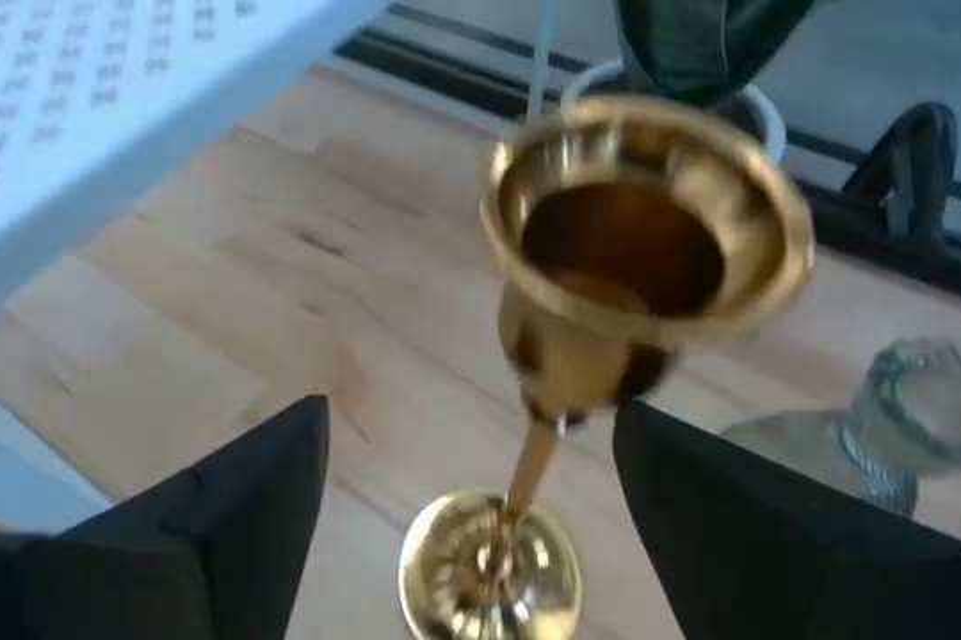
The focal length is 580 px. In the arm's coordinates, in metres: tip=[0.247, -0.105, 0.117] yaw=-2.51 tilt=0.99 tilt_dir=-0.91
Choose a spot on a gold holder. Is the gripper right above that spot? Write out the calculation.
Gold holder: at (645, 214)
Spot straight below the gripper: (476, 422)
Offset right in the picture: about 0.019 m
Offset up in the picture: about 0.004 m
Picture right, in the arm's axes = (cos(yaw), sin(yaw)) = (cos(-2.51), sin(-2.51)) = (-0.807, -0.590)
Picture up, in the arm's axes = (-sin(yaw), cos(yaw)) = (0.590, -0.807)
Move = offset right * picture right + offset up * picture up = 0.019 * (-0.807, -0.590) + 0.004 * (0.590, -0.807) = (-0.013, -0.014) m
Target = tip + move = (0.247, -0.105) + (-0.013, -0.014) = (0.234, -0.119) m
Distance to move = sqrt((-0.013)^2 + (-0.014)^2) = 0.019 m
Lined up (within 0.02 m)? 0.019 < 0.02, so yes
